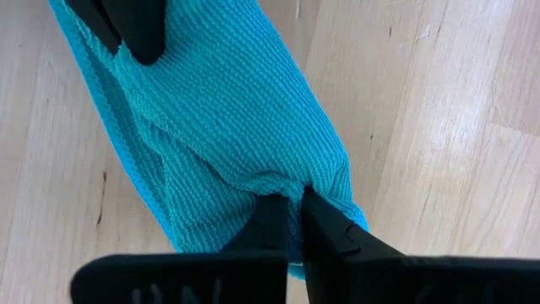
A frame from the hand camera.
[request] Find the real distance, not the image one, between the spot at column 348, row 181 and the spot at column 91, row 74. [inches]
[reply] around 3.9 inches
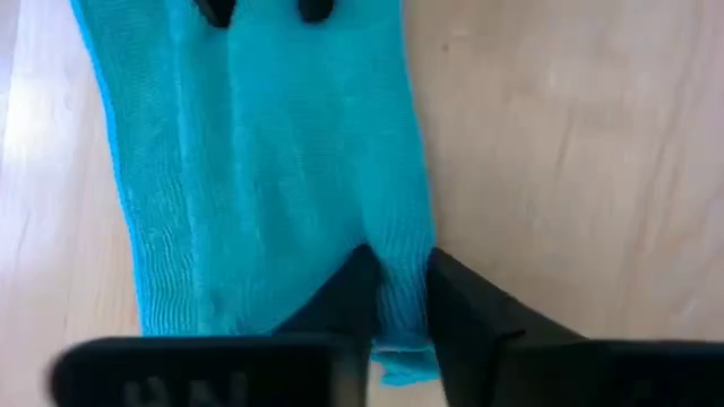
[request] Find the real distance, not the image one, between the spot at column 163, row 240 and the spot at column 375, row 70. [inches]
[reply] around 3.4 inches
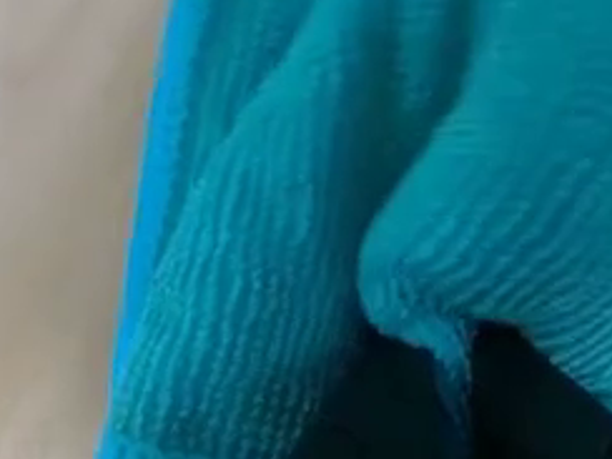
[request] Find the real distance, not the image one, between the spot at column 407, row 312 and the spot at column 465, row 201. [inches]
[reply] around 0.6 inches
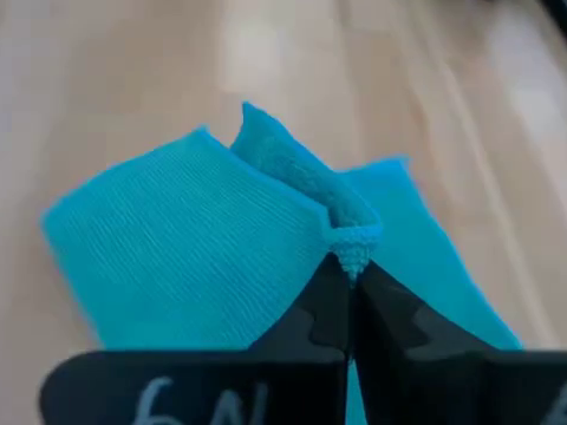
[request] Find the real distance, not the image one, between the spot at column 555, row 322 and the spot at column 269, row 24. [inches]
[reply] around 11.0 inches
